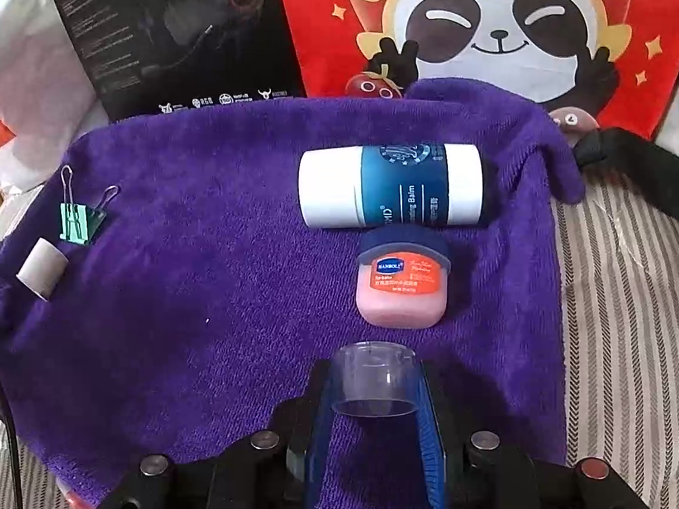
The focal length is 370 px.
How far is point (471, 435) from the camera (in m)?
0.08
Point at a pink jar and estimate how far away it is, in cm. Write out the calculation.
Pixel: (402, 261)
Endpoints: (400, 328), (406, 224)
Apparent size = √((406 - 400)² + (328 - 224)²) = 104 px
True size ≈ 4.0 cm
Depth = focal length × true size / apparent size = 370 × 4.0 / 104 = 14.2 cm
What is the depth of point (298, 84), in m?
0.22
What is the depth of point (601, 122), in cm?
17.3
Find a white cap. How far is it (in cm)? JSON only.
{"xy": [329, 175], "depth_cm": 14.3}
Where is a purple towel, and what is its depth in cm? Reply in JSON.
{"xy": [197, 312], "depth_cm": 15.3}
